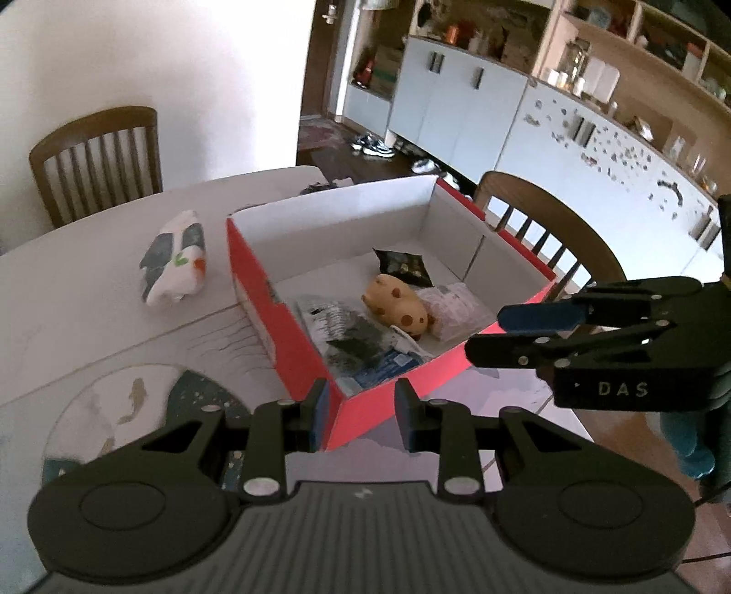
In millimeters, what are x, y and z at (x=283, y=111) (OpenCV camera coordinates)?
(-297, -738, 1132)

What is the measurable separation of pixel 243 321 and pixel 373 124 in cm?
269.6

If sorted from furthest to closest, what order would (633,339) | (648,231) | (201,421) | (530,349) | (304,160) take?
(304,160), (648,231), (530,349), (633,339), (201,421)

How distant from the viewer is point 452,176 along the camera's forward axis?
2.21m

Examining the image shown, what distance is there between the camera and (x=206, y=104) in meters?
0.94

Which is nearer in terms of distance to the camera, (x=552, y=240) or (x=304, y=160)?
(x=552, y=240)

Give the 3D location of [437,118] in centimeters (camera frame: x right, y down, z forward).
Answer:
(51.7, -126.6, 203.5)

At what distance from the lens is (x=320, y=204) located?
35.6 cm

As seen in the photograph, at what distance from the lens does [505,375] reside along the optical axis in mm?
367

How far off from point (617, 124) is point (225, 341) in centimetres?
184.1

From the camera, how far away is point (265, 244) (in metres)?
0.35

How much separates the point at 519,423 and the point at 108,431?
1.096 feet

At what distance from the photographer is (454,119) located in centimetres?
193.3

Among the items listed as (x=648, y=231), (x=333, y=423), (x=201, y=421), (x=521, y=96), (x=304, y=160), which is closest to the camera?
(x=201, y=421)

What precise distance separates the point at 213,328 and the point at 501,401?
32.2 cm

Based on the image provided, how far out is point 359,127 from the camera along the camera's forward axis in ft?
8.85

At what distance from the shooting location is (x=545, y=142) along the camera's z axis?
1.51 m

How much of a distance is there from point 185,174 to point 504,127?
1.69m

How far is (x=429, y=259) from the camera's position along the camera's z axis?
478 millimetres

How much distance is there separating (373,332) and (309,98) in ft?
10.05

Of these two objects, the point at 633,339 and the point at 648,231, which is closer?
the point at 633,339

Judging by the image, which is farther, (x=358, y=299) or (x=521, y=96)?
(x=521, y=96)

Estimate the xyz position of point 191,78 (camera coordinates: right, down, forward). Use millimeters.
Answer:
(-552, -736, 832)
